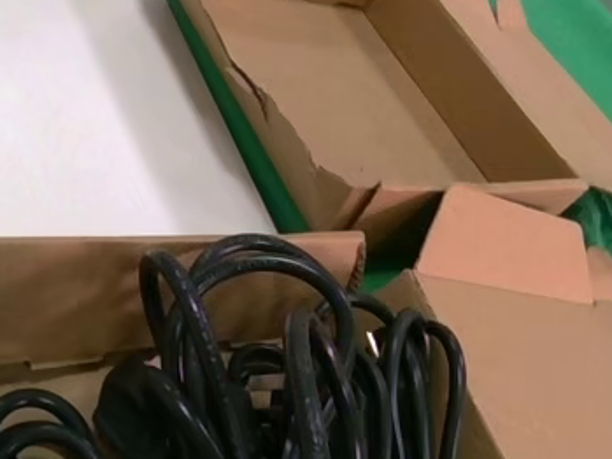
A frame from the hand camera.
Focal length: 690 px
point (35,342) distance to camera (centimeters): 24.1
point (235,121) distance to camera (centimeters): 40.3
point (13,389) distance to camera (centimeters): 24.3
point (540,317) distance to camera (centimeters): 38.8
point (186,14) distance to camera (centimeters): 43.4
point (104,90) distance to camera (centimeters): 38.4
